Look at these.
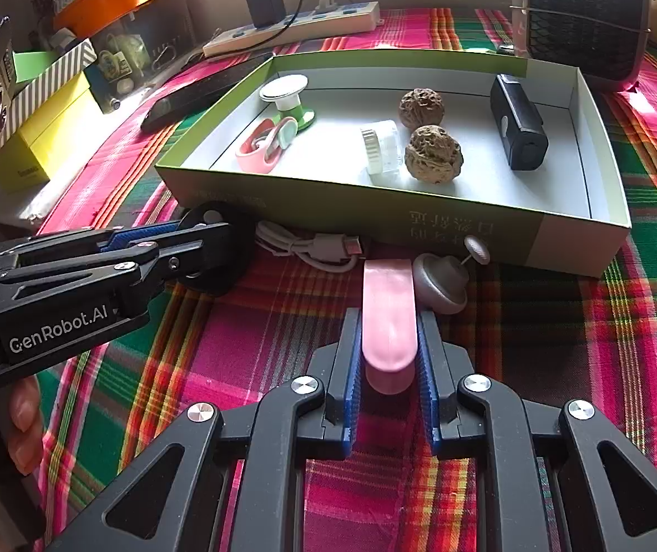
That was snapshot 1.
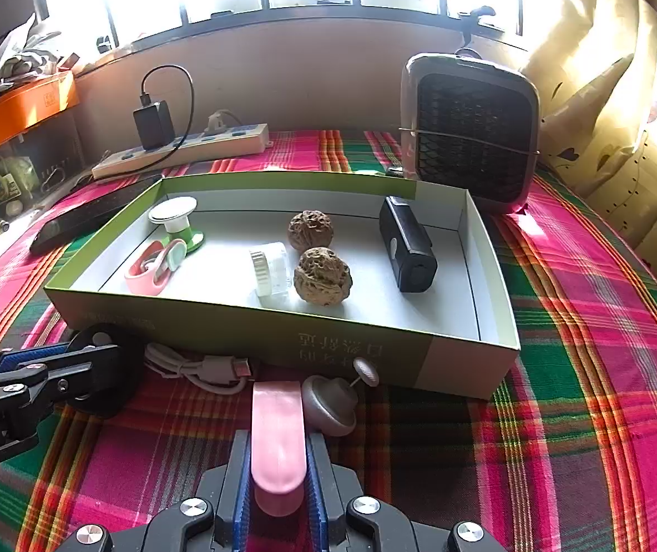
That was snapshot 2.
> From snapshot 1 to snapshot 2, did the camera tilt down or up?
up
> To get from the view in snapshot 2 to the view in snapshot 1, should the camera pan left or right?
left
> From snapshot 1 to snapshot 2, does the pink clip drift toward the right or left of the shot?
left
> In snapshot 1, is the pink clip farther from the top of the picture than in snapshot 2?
no
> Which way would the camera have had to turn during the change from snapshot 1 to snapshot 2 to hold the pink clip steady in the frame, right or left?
left
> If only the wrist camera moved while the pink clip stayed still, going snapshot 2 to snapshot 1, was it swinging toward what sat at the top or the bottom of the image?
the bottom
